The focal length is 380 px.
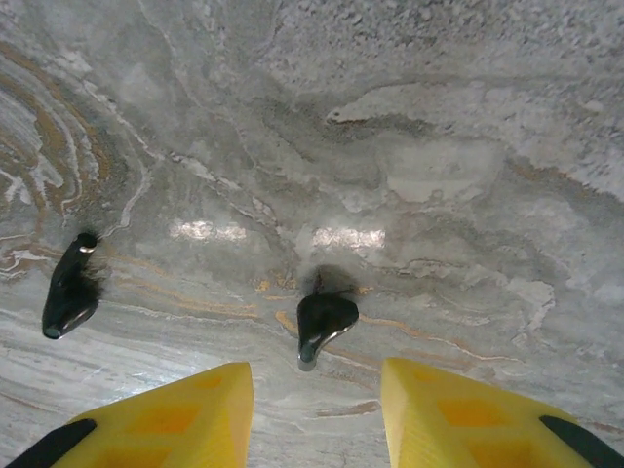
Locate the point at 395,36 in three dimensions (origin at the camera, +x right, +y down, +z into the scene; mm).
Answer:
(16, -38, 72)

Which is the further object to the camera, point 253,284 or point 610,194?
point 253,284

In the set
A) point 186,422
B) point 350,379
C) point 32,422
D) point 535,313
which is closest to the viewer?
point 186,422

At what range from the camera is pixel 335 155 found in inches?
3.37

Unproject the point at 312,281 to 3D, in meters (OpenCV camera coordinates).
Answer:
(0.000, 0.013, 0.106)

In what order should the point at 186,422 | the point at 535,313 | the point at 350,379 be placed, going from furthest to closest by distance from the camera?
the point at 350,379 > the point at 535,313 > the point at 186,422

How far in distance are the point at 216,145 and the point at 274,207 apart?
0.02 meters

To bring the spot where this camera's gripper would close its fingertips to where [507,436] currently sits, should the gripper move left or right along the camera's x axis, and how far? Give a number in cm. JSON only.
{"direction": "right", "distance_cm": 2.9}

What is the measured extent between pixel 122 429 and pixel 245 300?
53mm

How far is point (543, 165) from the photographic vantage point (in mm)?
81

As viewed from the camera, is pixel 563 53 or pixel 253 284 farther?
pixel 253 284

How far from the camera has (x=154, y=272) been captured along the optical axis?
0.11 meters

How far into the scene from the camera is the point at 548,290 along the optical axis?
98 millimetres

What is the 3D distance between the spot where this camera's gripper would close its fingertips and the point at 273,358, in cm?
3.5

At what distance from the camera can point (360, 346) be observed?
117 mm

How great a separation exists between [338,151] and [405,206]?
21mm

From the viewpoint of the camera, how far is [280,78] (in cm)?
7.8

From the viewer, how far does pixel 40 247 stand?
0.365ft

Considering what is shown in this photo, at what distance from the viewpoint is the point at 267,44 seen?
7.5 centimetres

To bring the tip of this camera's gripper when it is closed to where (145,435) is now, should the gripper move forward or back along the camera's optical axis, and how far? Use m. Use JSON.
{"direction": "back", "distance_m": 0.033}

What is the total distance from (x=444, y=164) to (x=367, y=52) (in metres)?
0.03

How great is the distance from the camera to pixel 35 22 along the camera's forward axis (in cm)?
7.8

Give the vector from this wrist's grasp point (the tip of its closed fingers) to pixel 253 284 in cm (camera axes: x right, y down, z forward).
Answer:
(-1.8, -2.1, 1.5)

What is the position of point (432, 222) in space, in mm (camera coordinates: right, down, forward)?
(29, -3, 92)

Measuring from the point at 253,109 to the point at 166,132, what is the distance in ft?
0.07

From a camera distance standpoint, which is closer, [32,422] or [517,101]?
[517,101]
